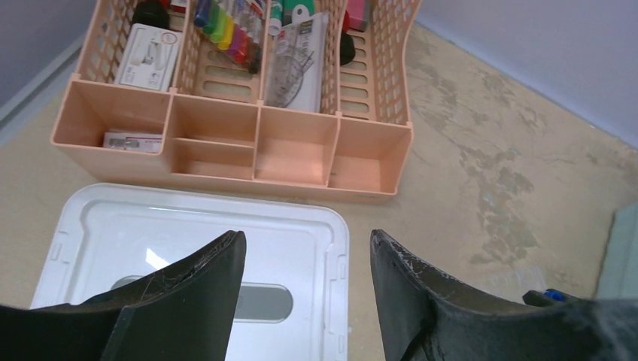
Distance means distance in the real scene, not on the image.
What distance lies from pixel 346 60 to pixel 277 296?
0.319 metres

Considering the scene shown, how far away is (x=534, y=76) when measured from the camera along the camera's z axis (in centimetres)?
55.6

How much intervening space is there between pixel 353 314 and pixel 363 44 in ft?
1.236

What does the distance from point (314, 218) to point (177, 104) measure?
0.597 ft

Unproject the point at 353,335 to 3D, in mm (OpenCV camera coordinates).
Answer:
(33, 164, 348)

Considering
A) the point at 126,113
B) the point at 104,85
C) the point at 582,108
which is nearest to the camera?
the point at 104,85

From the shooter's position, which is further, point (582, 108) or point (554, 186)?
point (582, 108)

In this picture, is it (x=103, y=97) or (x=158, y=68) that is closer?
(x=103, y=97)

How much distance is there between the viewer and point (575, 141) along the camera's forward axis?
1.754ft

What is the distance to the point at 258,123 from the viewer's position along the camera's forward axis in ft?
1.024

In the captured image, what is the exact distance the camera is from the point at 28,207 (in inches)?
12.33

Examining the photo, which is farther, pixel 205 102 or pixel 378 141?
pixel 378 141

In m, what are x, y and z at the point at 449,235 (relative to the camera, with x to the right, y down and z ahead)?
(0.163, 0.067, 0.417)

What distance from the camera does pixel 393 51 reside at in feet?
1.324

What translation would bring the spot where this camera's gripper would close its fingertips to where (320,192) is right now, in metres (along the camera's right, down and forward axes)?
(0.004, -0.015, 0.213)

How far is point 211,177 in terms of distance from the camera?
32.5 centimetres

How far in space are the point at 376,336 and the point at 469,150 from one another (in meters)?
0.292

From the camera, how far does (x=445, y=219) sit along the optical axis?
1.388ft

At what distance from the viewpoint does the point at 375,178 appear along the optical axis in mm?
414

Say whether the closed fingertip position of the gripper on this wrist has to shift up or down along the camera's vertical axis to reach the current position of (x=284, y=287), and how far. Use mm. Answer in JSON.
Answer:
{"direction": "down", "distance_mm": 82}

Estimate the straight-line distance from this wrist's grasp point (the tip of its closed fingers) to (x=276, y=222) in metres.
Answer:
0.212

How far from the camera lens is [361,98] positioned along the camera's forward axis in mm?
453

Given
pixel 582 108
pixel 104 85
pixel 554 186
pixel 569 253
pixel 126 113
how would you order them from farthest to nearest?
pixel 582 108 > pixel 554 186 > pixel 569 253 > pixel 126 113 > pixel 104 85

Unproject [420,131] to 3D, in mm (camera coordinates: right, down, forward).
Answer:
(139, -75, 462)

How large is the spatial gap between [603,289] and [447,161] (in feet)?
0.874

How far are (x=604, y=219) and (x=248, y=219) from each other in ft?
1.749

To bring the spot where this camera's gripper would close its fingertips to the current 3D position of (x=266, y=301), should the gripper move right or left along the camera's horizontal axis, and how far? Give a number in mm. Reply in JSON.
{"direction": "left", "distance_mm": 50}
